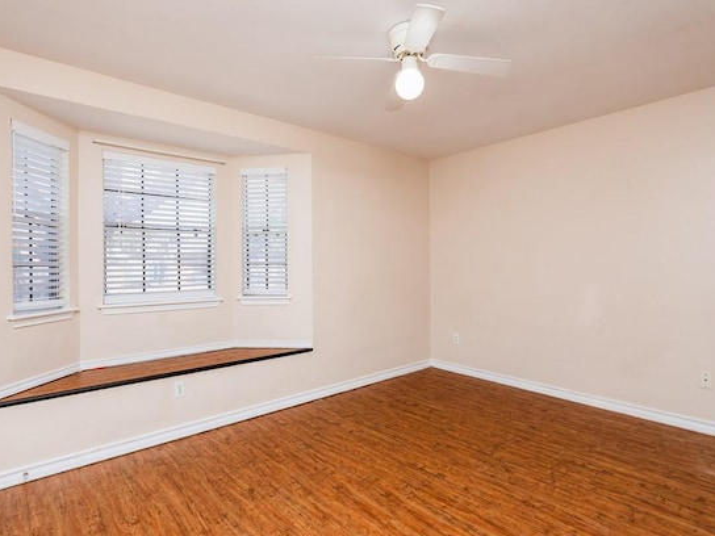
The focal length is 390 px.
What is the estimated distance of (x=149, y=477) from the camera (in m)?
2.42

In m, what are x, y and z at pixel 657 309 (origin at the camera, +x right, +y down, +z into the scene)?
(2.51, 0.35, 3.43)

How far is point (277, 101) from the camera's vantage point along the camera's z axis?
3.15 meters

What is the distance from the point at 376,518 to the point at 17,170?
319 centimetres

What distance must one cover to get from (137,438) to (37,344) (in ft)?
3.22

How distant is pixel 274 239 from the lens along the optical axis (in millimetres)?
3944

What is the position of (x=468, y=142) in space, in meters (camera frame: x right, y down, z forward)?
(1.21, -1.39, 4.38)

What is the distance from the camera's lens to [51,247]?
2.82 m

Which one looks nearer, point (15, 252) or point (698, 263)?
point (15, 252)

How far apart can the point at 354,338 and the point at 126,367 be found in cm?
220

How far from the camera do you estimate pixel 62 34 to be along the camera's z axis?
215cm

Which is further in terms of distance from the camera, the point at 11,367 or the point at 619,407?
the point at 619,407

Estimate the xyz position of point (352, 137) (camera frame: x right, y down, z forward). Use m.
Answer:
(-0.06, -1.38, 4.09)

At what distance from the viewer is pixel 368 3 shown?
1981 mm

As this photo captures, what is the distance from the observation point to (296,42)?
2.31 m

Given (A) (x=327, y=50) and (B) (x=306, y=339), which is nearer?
(A) (x=327, y=50)

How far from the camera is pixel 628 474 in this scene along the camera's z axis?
259 cm

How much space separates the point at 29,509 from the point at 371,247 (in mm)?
3476

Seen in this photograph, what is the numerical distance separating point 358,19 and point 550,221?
2894 millimetres

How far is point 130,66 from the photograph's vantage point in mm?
2523

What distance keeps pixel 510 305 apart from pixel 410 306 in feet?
3.73
